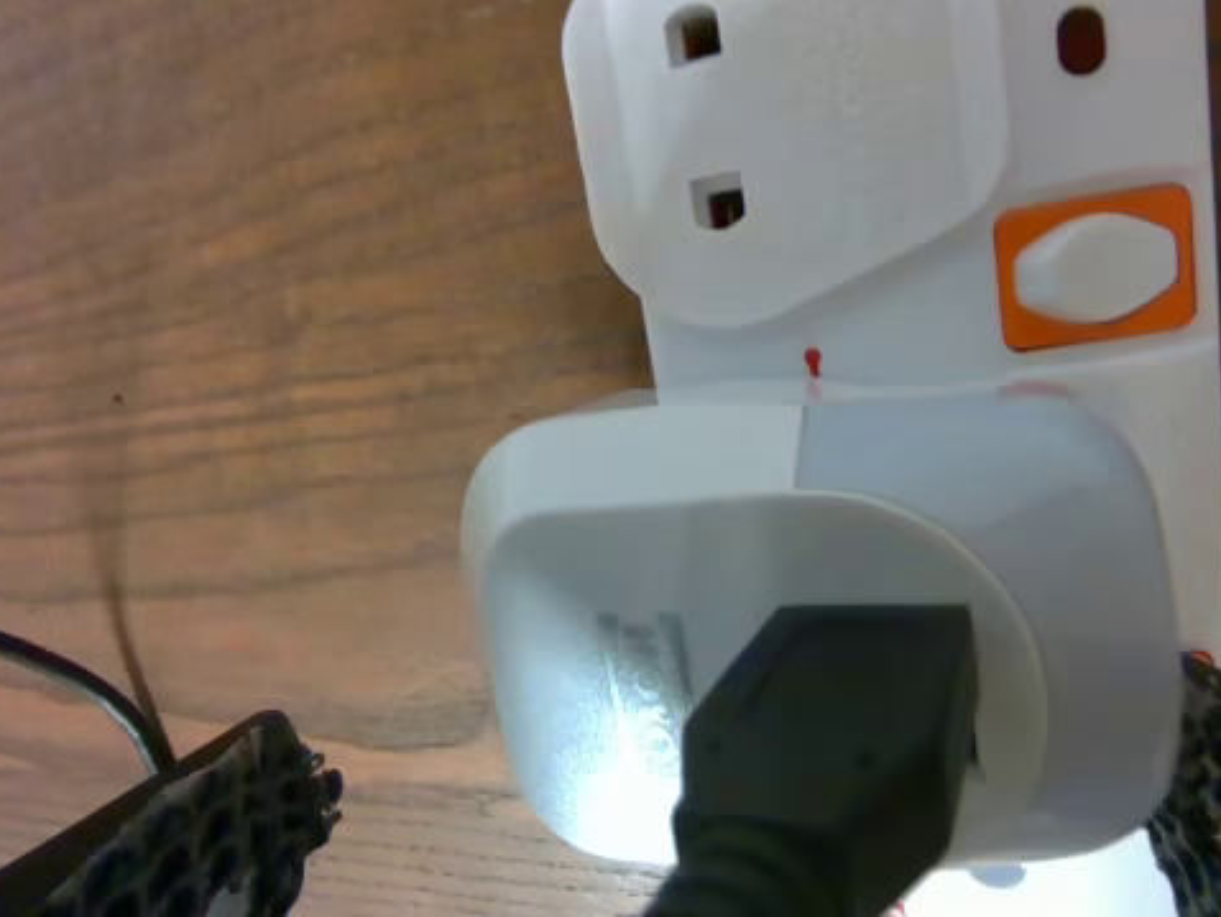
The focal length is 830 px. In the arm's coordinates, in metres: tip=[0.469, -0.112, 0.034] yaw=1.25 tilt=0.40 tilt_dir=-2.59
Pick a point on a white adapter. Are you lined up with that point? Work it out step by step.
White adapter: pixel (900, 174)
Going straight down, the gripper lands at: (690, 756)
Error right in the image ≈ 0.020 m
Error up in the image ≈ 0.064 m
Image right, in the arm's axes = (cos(yaw), sin(yaw)) = (cos(1.25), sin(1.25)) = (0.315, 0.949)
Image up, in the arm's axes = (-sin(yaw), cos(yaw)) = (-0.949, 0.315)
Move = error right * image right + error up * image up = 0.020 * (0.315, 0.949) + 0.064 * (-0.949, 0.315) = (-0.054, 0.039) m
New position = tip + move = (0.469, -0.112) + (-0.054, 0.039) = (0.415, -0.073) m
Length of the move = sqrt((-0.054)^2 + 0.039^2) = 0.067 m
Lined up (within 0.02 m)? 0.067 >= 0.02, so no
